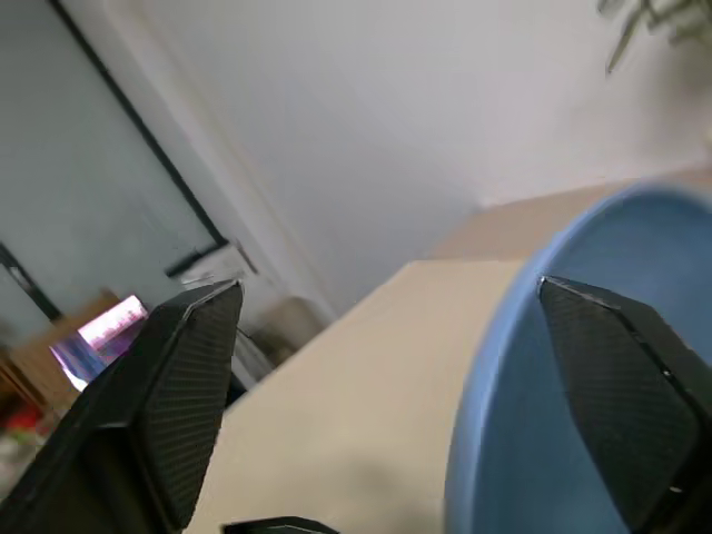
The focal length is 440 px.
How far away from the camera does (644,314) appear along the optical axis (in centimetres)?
7.5

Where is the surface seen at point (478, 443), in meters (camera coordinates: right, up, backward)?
(0.025, -0.034, -0.085)

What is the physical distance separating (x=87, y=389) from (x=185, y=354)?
0.047 feet

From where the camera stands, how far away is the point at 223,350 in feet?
0.288

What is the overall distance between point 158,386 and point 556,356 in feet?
0.256

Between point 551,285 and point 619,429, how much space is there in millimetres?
33

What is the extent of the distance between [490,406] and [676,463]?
3.2cm

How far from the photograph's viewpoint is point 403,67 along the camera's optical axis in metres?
0.801

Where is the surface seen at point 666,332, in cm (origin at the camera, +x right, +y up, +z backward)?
(5.2, -1.1, -7.0)

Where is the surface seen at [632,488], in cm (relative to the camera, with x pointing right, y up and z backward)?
(4.6, -3.6, -7.1)

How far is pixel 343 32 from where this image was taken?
844 millimetres

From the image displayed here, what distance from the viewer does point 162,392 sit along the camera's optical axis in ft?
0.207

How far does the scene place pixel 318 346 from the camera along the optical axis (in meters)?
0.716

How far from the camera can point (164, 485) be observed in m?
0.064

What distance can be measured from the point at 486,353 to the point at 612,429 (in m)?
0.026

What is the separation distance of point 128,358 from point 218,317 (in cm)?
2.3

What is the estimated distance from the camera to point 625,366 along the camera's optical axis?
2.82 inches

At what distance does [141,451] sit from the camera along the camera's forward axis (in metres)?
0.059
